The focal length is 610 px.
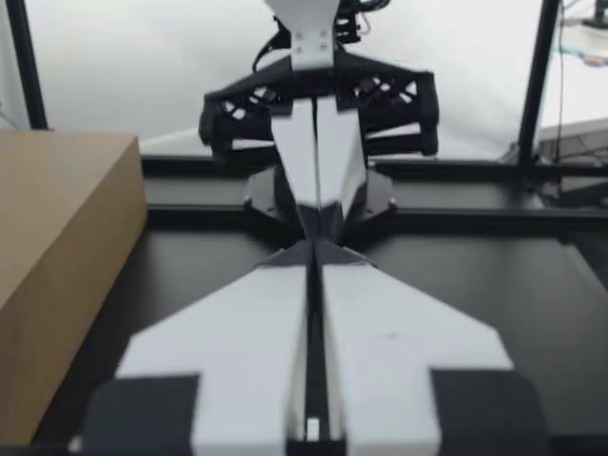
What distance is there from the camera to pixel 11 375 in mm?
444

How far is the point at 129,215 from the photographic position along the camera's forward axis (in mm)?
706

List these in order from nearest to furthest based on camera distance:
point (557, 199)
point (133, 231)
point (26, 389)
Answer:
point (26, 389) → point (133, 231) → point (557, 199)

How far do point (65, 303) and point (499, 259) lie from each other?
1.544 feet

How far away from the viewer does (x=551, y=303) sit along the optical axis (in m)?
0.640

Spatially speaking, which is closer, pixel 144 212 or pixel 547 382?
pixel 547 382

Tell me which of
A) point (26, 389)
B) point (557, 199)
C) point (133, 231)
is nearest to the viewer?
point (26, 389)

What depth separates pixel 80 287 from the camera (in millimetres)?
566

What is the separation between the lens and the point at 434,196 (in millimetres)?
854

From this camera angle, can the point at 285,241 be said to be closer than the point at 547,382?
No

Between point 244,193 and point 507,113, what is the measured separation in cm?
43.9

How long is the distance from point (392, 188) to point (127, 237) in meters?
0.347

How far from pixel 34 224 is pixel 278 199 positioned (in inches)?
12.90

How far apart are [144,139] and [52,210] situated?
1.556 feet

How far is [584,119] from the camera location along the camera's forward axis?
3.612 feet

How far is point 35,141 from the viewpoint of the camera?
68.7 cm

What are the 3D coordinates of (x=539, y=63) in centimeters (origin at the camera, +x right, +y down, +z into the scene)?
(30.2, -22.6, 84.6)

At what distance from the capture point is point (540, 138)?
1.030 metres

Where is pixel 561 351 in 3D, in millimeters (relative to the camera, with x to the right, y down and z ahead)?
(226, 121, 574)

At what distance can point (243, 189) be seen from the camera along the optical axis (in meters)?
0.866

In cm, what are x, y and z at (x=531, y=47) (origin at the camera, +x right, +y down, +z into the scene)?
(30.6, -26.0, 88.8)

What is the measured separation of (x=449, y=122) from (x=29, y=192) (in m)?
0.663

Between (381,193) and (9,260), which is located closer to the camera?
(9,260)
